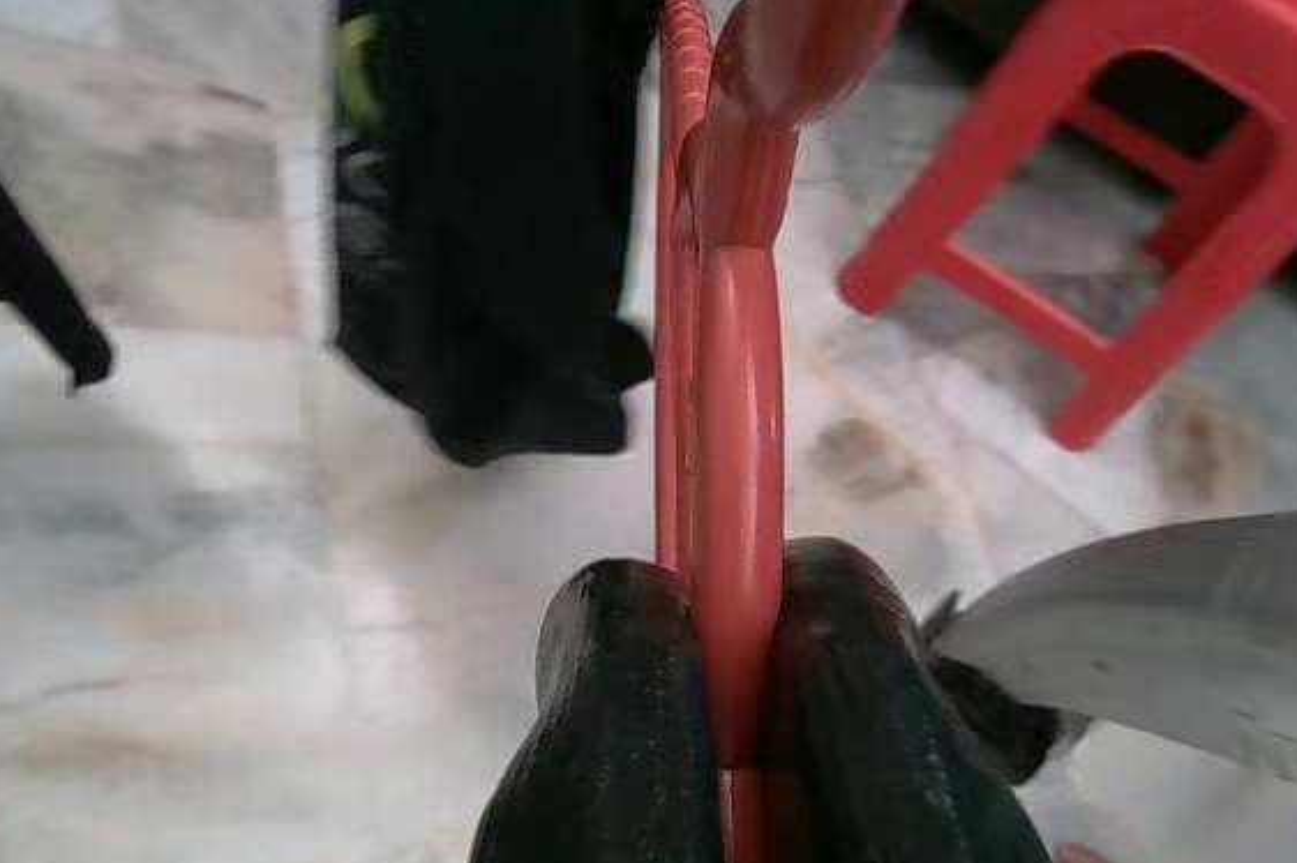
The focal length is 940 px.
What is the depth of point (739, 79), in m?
0.07
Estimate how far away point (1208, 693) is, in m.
0.36
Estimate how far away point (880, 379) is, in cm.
103.7
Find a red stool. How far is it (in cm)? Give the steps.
Location: (1242, 234)
Endpoints: (996, 67), (1270, 274)
Size in the image = √((1270 - 996)² + (274 - 67)²) = 343 px
True size ≈ 31.9 cm
Distance = focal length · true size / size in the image = 940 · 31.9 / 343 = 87.4 cm
